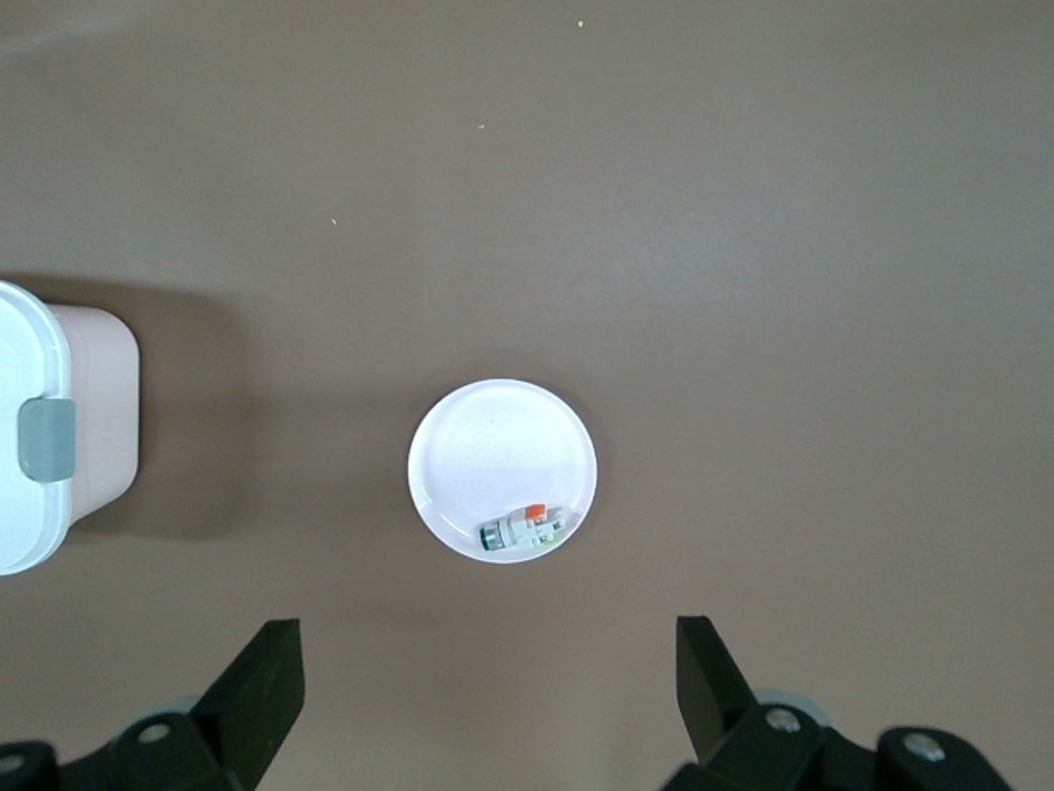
I need the width of the plate near column 499, row 449. Answer in cm. A rough figure will do. -> Looks like 19 cm.
depth of the plate near column 499, row 449
Answer in cm. A rough figure will do. -> About 64 cm.
